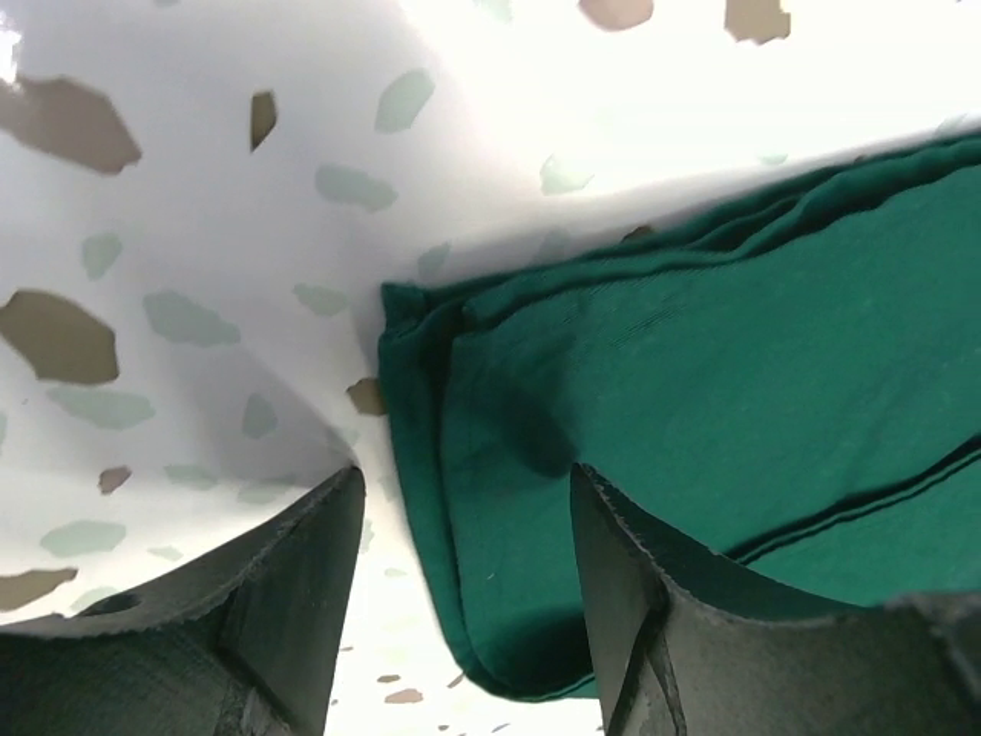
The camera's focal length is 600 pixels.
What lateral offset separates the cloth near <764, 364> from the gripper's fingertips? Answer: 84 mm right.
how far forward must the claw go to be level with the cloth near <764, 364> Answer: 34 mm.
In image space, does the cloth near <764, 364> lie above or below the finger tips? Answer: Above.
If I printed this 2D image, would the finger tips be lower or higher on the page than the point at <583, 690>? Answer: Higher.
